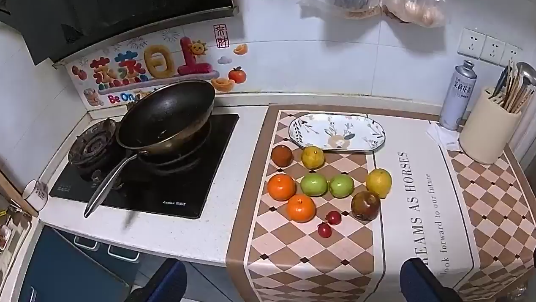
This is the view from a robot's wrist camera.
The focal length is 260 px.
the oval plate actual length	28.8 cm
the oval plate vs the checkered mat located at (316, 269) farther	the oval plate
